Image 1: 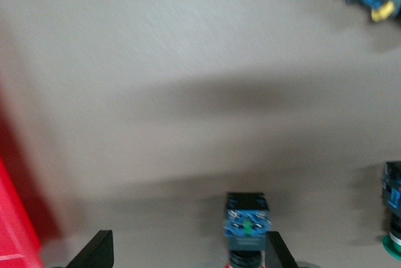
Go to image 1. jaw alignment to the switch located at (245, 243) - 42 millimetres right, 24 millimetres down
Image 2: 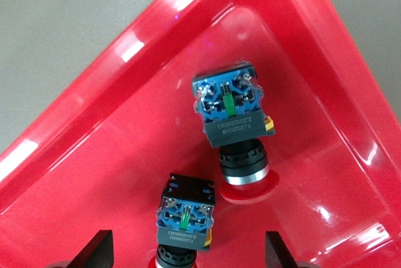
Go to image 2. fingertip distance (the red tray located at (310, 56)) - 128 millimetres
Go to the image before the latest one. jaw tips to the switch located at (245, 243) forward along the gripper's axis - 38 millimetres
